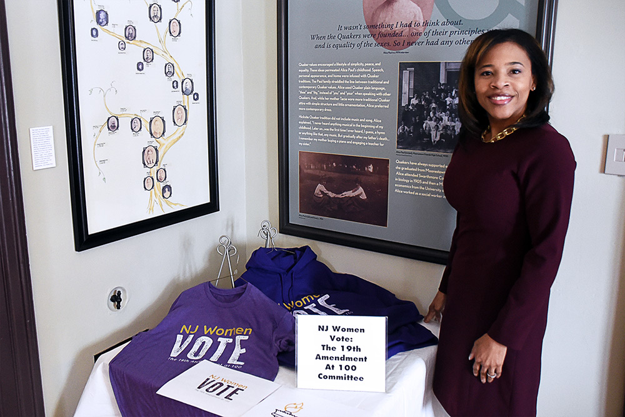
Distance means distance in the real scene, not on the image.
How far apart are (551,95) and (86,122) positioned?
1217 mm

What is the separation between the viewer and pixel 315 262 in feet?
6.18

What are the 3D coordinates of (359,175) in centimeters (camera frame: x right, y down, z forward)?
(16, -11, 185)

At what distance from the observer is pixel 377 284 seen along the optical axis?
6.21 ft

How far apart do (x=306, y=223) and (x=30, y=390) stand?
3.34ft

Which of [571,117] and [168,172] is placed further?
[168,172]

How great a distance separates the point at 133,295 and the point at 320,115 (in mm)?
869

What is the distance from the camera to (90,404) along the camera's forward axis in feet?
4.93

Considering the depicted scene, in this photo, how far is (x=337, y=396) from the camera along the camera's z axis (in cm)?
133

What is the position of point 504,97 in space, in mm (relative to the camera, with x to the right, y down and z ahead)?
(441, -255, 1261)

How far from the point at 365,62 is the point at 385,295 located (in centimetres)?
76

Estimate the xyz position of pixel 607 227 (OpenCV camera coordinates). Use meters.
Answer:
(0.80, 0.05, 1.48)

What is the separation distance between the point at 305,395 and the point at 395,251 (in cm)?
65

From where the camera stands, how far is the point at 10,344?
1433mm

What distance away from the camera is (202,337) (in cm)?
155

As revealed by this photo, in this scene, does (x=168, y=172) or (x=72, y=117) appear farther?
(x=168, y=172)

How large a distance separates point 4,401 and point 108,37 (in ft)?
3.39

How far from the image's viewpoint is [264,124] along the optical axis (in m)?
2.08

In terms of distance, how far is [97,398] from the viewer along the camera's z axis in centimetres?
151

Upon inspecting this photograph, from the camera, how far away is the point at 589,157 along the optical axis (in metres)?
1.48

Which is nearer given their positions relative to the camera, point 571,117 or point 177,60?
point 571,117
